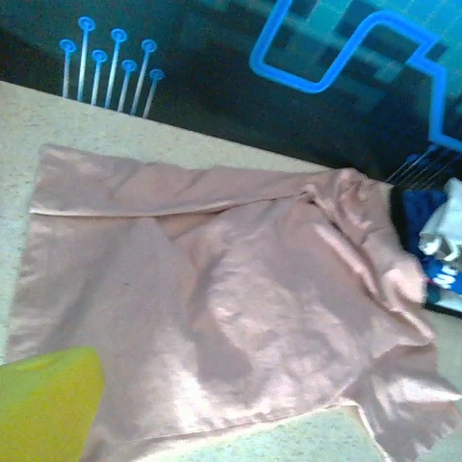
Query: Tell me whether the pink cloth @ (239,297) is left or right of the end effector.
Result: Left, judging by the image.
Query: What's the remaining forward stroke to the pink cloth @ (239,297)?
Result: The pink cloth @ (239,297) is 33.9 centimeters ahead.
